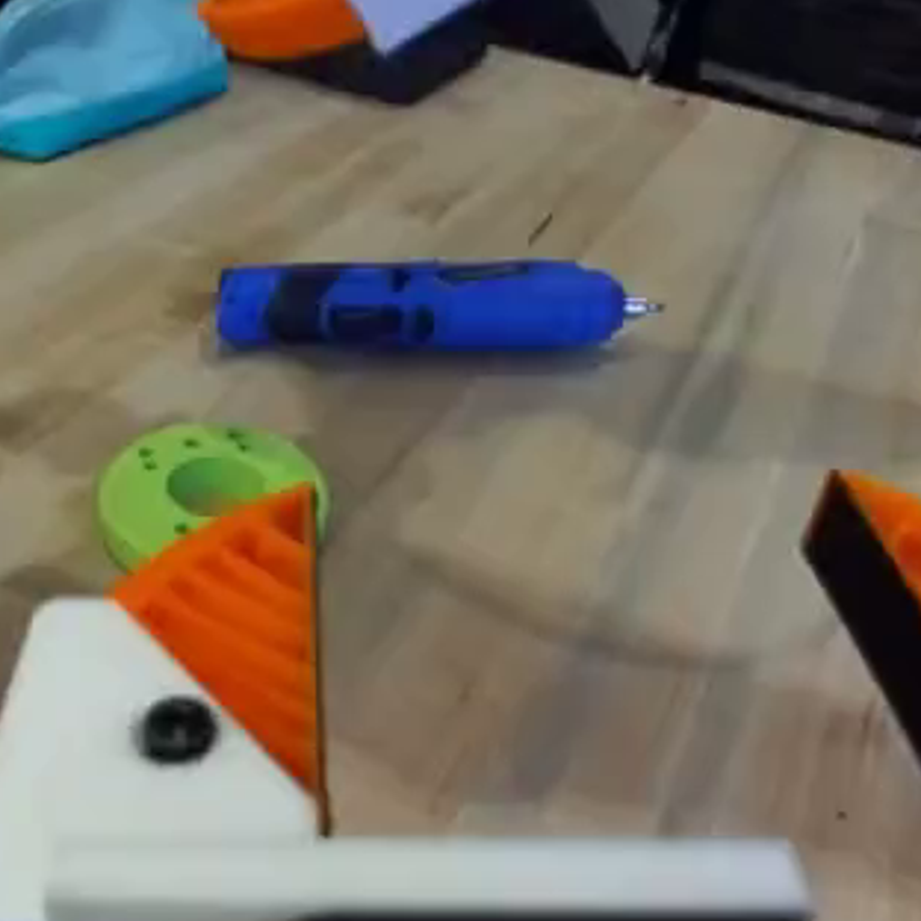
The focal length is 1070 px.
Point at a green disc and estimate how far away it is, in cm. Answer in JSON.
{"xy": [193, 470], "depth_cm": 42.8}
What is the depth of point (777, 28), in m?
1.669
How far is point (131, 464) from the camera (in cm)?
42.2
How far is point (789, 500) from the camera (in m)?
0.471
